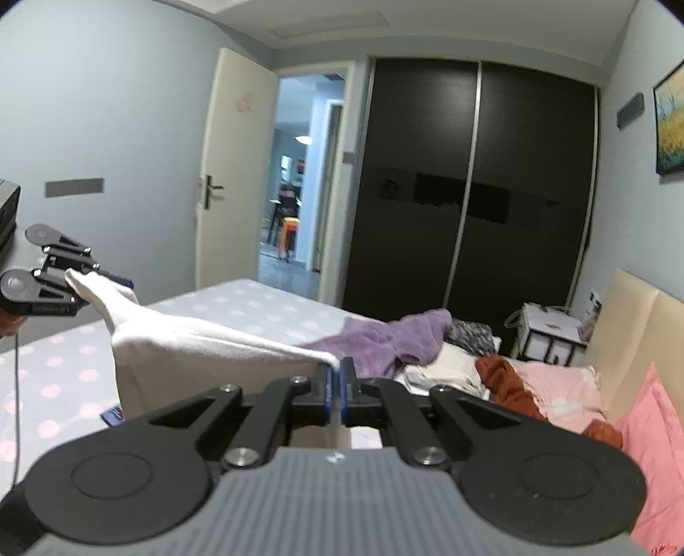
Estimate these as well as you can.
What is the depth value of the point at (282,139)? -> I'd estimate 406.6 centimeters.
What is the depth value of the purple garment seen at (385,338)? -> I'd estimate 111.6 centimeters.
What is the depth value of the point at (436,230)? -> I'd estimate 223.7 centimeters.
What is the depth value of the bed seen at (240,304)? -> I'd estimate 152.2 centimeters.
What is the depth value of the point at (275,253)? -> I'd estimate 446.6 centimeters.
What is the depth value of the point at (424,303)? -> I'd estimate 235.5 centimeters.
